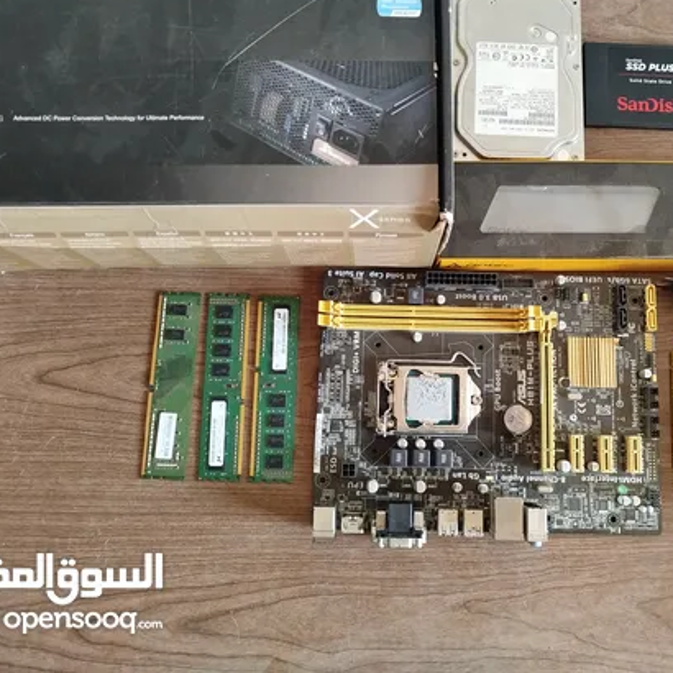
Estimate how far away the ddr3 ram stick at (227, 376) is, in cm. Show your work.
Edge pixels: (229, 293), (218, 480)
True span ≈ 13.6 cm
Span in pixels = √((229 − 218)² + (480 − 293)²) = 187 px
Focal length ≈ 730 px
Depth = focal length × true span / span in pixels = 730 × 13.6 / 187 = 53.1 cm
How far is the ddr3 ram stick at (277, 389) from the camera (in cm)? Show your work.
Edge pixels: (279, 296), (270, 482)
True span ≈ 13.5 cm
Span in pixels = √((279 − 270)² + (482 − 296)²) = 186 px
Depth = focal length × true span / span in pixels = 730 × 13.5 / 186 = 53.0 cm
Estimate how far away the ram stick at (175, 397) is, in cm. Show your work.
Edge pixels: (180, 292), (162, 479)
True span ≈ 13.6 cm
Span in pixels = √((180 − 162)² + (479 − 292)²) = 188 px
Depth = focal length × true span / span in pixels = 730 × 13.6 / 188 = 52.8 cm
